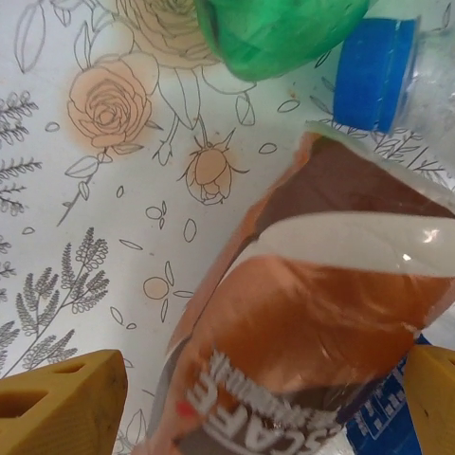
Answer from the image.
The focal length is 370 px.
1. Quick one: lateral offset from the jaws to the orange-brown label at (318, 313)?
In the left-right direction, the orange-brown label at (318, 313) is displaced from the claw by 1.0 cm to the right.
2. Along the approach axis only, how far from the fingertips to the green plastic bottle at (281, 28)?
Along where the gripper points, the separation between its tips and the green plastic bottle at (281, 28) is 2.4 cm.
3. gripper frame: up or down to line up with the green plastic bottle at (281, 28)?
To aim directly at the green plastic bottle at (281, 28), the end effector must shift, in its own frame, up.
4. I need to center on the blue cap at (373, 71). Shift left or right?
Relative to the end effector, the blue cap at (373, 71) falls on the right.
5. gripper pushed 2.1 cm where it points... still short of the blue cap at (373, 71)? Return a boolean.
true
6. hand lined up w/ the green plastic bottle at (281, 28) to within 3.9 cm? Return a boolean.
false
